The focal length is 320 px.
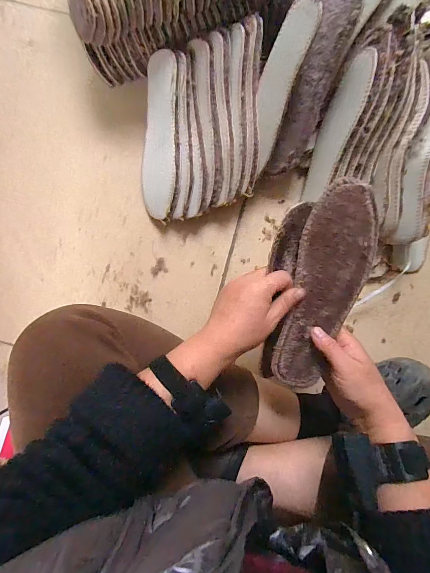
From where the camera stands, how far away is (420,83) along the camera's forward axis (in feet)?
1.43

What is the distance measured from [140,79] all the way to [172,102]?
0.359 ft

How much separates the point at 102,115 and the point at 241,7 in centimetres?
28.6

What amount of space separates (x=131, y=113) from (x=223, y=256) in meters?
0.30

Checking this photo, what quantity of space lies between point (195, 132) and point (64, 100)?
10.95 inches

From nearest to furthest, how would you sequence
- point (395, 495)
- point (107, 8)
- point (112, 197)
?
1. point (395, 495)
2. point (107, 8)
3. point (112, 197)

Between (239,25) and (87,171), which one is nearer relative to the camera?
(239,25)

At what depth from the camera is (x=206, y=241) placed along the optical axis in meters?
0.56

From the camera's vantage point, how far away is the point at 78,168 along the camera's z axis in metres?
0.59

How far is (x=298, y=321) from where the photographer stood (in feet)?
1.23

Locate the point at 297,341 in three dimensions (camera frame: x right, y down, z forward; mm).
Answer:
(99, 66, 374)

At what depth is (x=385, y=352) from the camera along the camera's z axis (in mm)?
532

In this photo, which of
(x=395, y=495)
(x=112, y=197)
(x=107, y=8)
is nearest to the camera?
(x=395, y=495)

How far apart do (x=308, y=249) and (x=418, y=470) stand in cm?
25.1

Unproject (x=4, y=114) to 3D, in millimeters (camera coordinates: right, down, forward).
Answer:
(-392, -320, 605)

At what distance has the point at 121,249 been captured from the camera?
0.58 meters

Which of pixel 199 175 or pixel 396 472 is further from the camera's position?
pixel 199 175

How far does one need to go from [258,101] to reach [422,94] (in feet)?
0.73

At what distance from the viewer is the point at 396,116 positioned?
0.44 metres

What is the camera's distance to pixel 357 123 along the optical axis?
0.44 metres

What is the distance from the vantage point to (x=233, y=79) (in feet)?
1.58

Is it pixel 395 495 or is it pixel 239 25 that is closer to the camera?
pixel 395 495

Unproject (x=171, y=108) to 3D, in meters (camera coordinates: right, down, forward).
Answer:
(-0.066, -0.274, 0.499)
